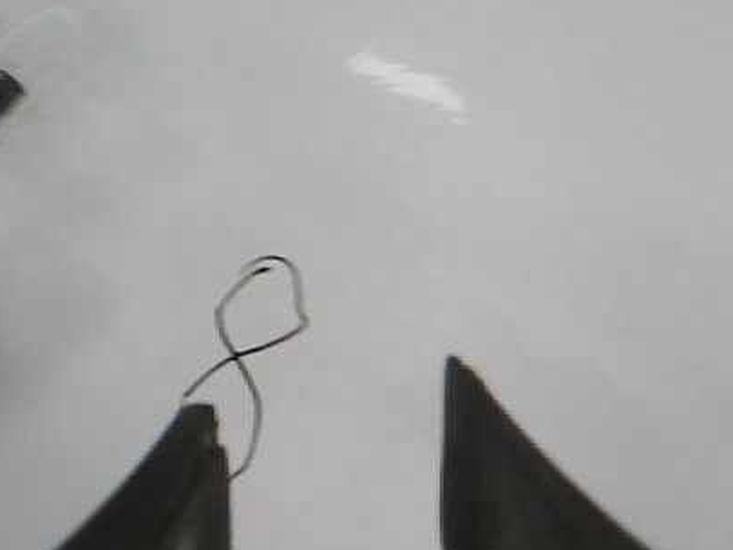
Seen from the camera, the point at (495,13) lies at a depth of 40.0 centimeters.
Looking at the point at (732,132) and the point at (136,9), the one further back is the point at (136,9).
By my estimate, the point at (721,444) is 34.1 centimeters from the camera.
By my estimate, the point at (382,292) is 41.7 centimeters from the camera.
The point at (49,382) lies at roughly 52.2 centimeters from the camera.
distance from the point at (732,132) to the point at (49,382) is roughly 38.8 centimeters
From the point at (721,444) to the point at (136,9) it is 37.7 centimeters.
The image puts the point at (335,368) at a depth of 42.6 centimeters.
